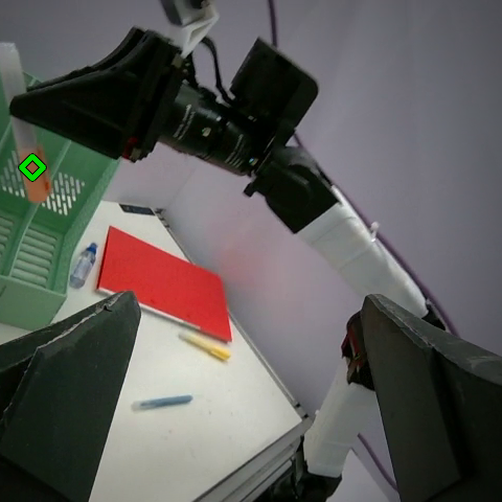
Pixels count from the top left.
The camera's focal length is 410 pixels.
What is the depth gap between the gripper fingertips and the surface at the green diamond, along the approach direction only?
Around 172mm.
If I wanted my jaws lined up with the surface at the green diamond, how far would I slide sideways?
Left 176mm.
